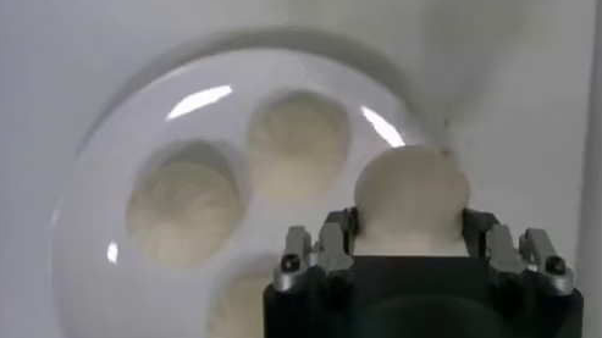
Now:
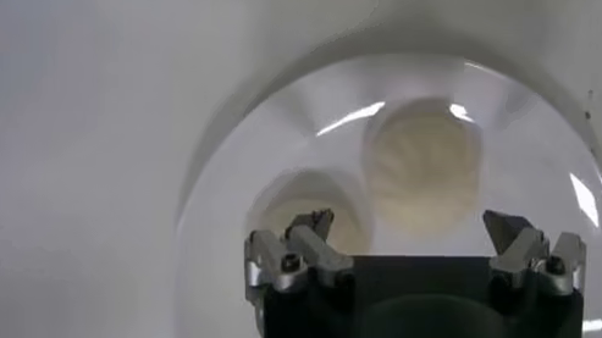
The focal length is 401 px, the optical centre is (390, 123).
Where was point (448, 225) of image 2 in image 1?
[317, 198]
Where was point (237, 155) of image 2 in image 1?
[130, 120]
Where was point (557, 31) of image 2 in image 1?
[422, 45]
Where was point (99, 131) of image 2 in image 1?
[3, 91]
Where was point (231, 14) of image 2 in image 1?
[142, 2]
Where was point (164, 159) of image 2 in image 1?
[64, 121]
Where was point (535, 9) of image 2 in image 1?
[405, 26]
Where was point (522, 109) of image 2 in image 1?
[384, 104]
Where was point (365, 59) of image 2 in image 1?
[253, 50]
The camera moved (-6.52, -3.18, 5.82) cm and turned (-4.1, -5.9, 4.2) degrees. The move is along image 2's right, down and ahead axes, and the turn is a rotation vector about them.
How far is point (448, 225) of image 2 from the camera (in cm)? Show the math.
In image 1: (317, 198)
Lens distortion: small
Without the rotation = (317, 198) rotated by (4.1, 5.9, -4.2) degrees = (364, 171)
Parallax in x = 364 - 448 = -84 px
Pixels from centre = 364 - 390 = -26 px
Depth = (focal length * move right - pixels from centre * move ahead) / parallax = (401 * (-6.52) - (-26) * 5.82) / (-84) = (-2614.52 - (-151.32)) / (-84) = -2463.2 / (-84) = 29.3 cm
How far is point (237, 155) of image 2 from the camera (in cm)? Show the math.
In image 1: (130, 120)
Lens distortion: small
Without the rotation = (130, 120) rotated by (4.1, 5.9, -4.2) degrees = (184, 109)
Parallax in x = 184 - 237 = -53 px
Pixels from centre = 184 - 390 = -206 px
Depth = (focal length * move right - pixels from centre * move ahead) / parallax = (401 * (-6.52) - (-206) * 5.82) / (-53) = (-2614.52 - (-1198.92)) / (-53) = -1415.6 / (-53) = 26.7 cm
